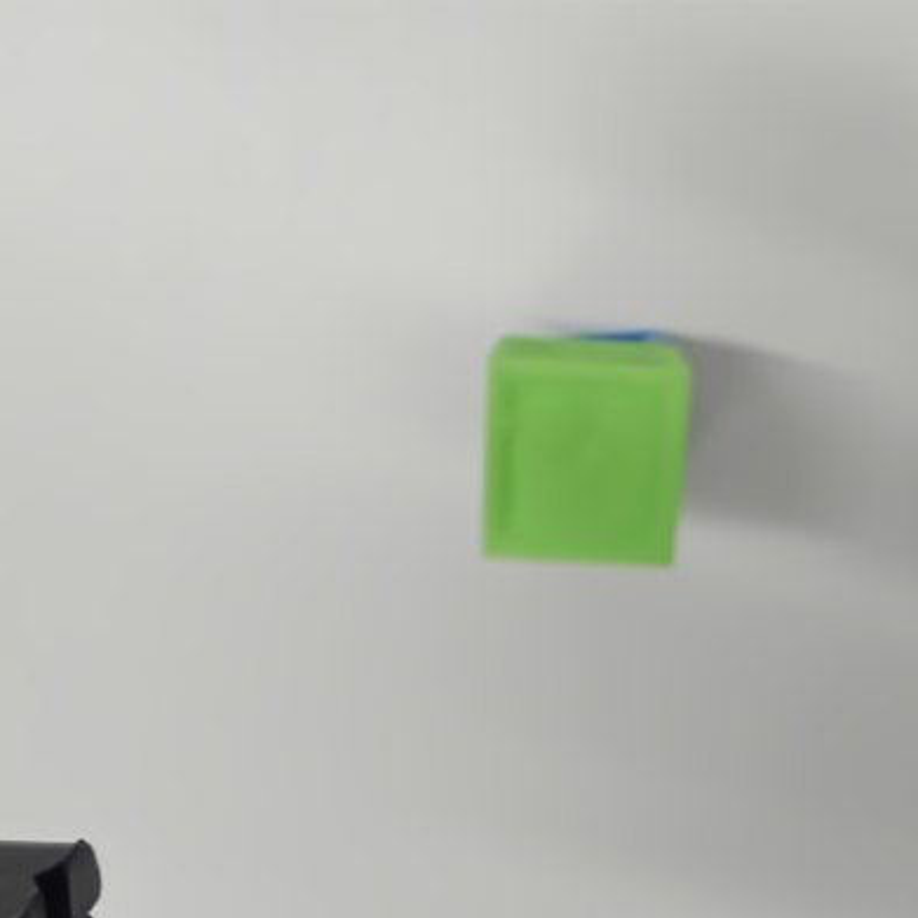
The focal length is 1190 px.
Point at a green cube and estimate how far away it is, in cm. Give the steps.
Pixel: (588, 416)
Endpoints: (486, 446), (683, 454)
Apparent size = sqrt((683 - 486)^2 + (454 - 446)^2) = 197 px
Real size: about 5.3 cm
Depth = focal length * real size / apparent size = 1190 * 5.3 / 197 = 32.0 cm
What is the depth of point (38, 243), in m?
0.40
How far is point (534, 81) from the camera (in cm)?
38.9
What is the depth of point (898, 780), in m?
0.46
